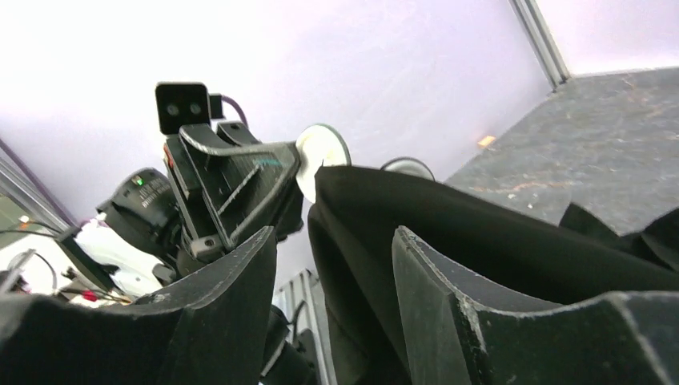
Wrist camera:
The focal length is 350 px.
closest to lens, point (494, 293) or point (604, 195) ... point (494, 293)
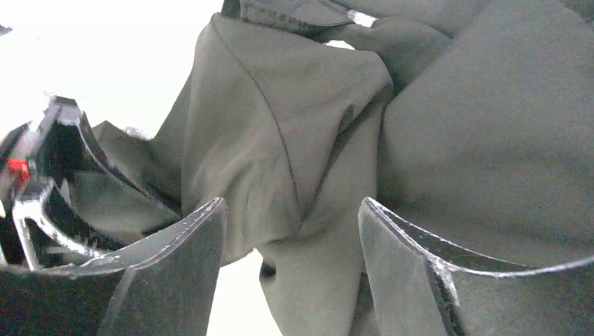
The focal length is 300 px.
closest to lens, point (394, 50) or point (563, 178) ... point (563, 178)
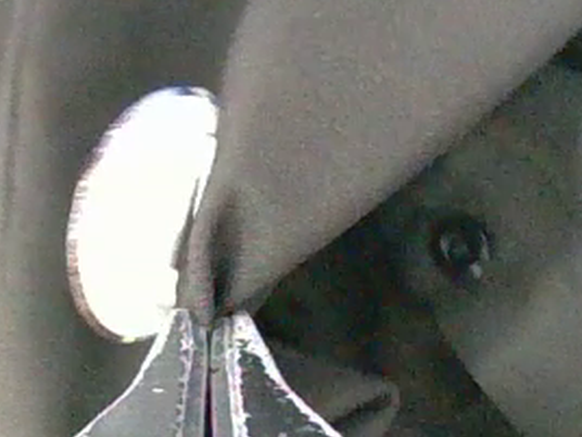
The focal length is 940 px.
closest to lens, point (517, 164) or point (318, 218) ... point (318, 218)
